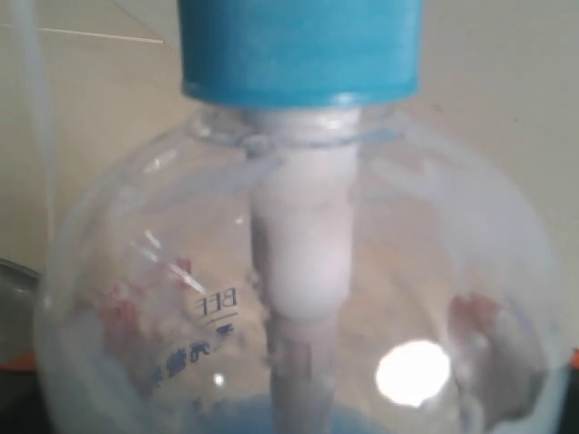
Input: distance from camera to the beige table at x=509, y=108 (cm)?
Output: 37.4 cm
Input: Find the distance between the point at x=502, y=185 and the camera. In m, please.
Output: 0.383 m
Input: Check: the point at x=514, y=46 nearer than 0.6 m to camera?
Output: yes
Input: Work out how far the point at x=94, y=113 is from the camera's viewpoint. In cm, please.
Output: 49.0 cm
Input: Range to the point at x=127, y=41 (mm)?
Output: 715 mm
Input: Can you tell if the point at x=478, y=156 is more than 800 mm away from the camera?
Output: no
